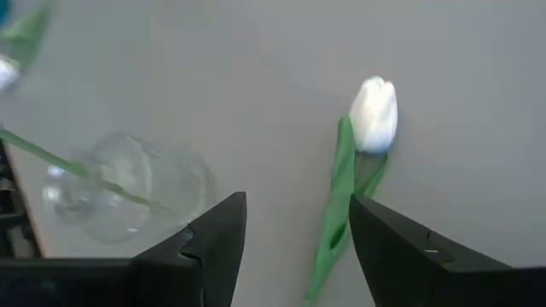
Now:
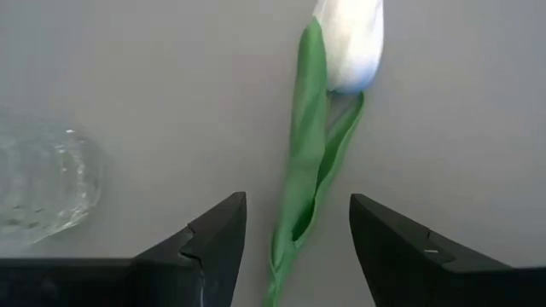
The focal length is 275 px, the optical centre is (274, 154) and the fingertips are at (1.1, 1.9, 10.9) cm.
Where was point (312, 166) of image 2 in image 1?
[345, 197]
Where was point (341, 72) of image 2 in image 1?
[366, 141]
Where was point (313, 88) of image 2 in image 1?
[345, 148]
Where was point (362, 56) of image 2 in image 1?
[380, 132]
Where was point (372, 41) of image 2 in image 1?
[387, 124]
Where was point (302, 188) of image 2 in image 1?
[339, 214]
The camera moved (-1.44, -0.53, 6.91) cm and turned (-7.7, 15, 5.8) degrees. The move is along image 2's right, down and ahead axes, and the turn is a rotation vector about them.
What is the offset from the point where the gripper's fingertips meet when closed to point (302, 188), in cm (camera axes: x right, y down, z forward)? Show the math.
In image 1: (339, 214)
Lens distortion: small
Corrected for the turn = (339, 214) rotated by (7.7, -15, -5.8) degrees = (269, 172)
Shift in x = 269 - 302 = -33 px
Pixels from centre = 269 - 274 = -5 px
Depth = (focal length · move right - pixels from centre · move ahead) / shift = (275 · (-1.44) - (-5) · 6.91) / (-33) = (-396 - (-34.55)) / (-33) = -361.45 / (-33) = 11.0 cm
Right of the camera = (x - centre x) · depth / focal length = (302 - 274) · 11.0 / 275 = 1.1 cm
Down from the camera = (y - centre y) · depth / focal length = (188 - 154) · 11.0 / 275 = 1.4 cm
From the fingertips = (right, down, depth) - fingertips = (1.1, 1.4, 11.0) - (1.1, 1.9, 10.9) = (0.0, -0.5, 0.1) cm
Is that point where the fingertips would close? yes
